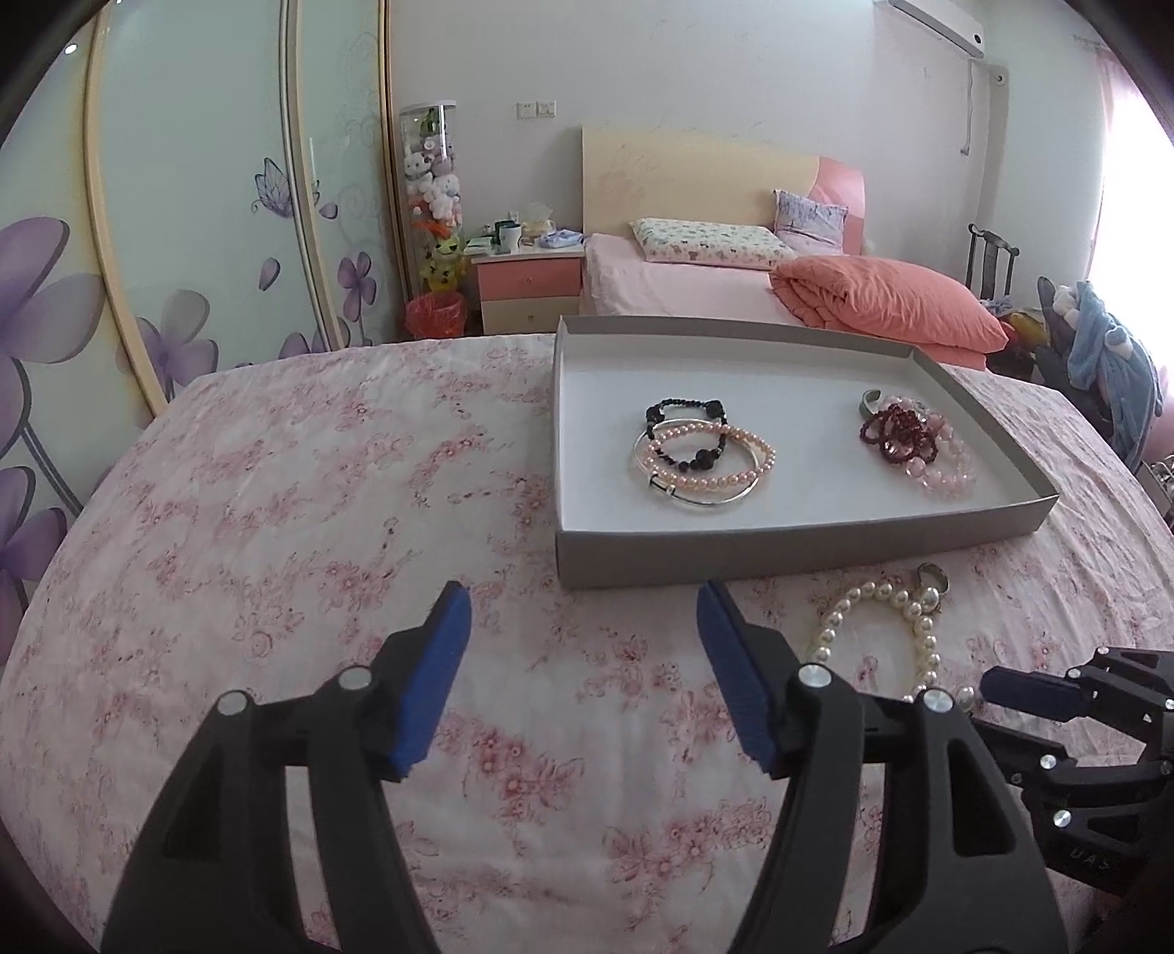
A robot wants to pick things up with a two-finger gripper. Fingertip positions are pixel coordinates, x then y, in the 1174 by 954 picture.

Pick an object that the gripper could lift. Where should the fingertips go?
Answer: [[624, 437], [781, 468]]

